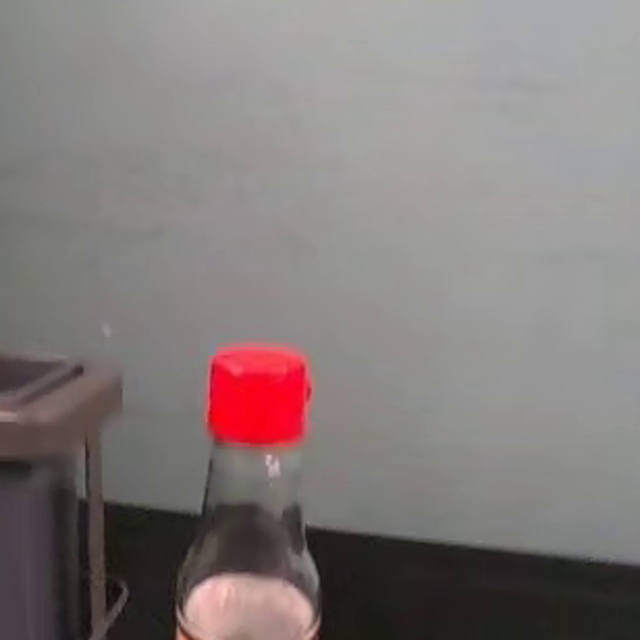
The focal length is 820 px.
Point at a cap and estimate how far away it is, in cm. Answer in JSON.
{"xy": [260, 389], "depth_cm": 22.1}
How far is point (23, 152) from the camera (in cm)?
79.6
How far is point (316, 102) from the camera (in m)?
0.727
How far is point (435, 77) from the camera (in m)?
0.701
